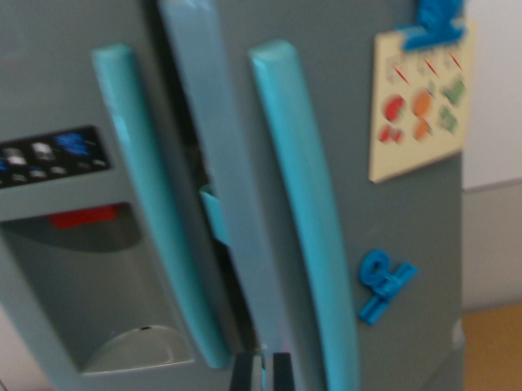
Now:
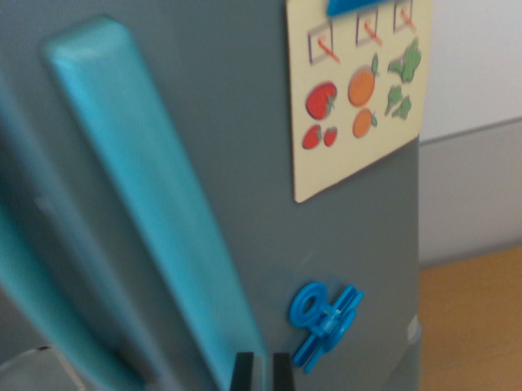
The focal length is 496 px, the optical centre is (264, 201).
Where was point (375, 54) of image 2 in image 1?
[430, 81]
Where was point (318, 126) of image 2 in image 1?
[389, 126]
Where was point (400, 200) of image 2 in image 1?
[448, 203]
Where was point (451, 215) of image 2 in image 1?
[496, 261]
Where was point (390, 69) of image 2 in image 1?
[441, 93]
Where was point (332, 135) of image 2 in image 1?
[399, 135]
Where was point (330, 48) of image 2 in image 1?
[401, 71]
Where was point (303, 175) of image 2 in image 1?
[377, 161]
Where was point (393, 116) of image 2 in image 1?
[444, 130]
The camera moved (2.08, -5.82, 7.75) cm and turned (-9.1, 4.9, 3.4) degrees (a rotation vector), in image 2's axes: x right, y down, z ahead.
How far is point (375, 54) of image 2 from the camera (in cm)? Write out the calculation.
Same point in image 1: (430, 81)
Lens distortion: small
Without the rotation = (430, 81) rotated by (9.1, -4.9, -3.4) degrees = (382, -11)
Shift in y = -11 - 54 = -65 px
Pixels from centre = -11 - 201 = -212 px
Depth = (focal length * move down - pixels from centre * move ahead) / shift = (496 * (-5.82) - (-212) * 7.75) / (-65) = (-2886.72 - (-1643)) / (-65) = -1243.72 / (-65) = 19.1 cm
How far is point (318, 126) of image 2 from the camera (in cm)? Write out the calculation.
Same point in image 1: (389, 126)
Lens distortion: small
Without the rotation = (389, 126) rotated by (9.1, -4.9, -3.4) degrees = (341, 39)
Shift in y = 39 - 126 = -87 px
Pixels from centre = 39 - 201 = -162 px
Depth = (focal length * move down - pixels from centre * move ahead) / shift = (496 * (-5.82) - (-162) * 7.75) / (-87) = (-2886.72 - (-1255.5)) / (-87) = -1631.22 / (-87) = 18.7 cm
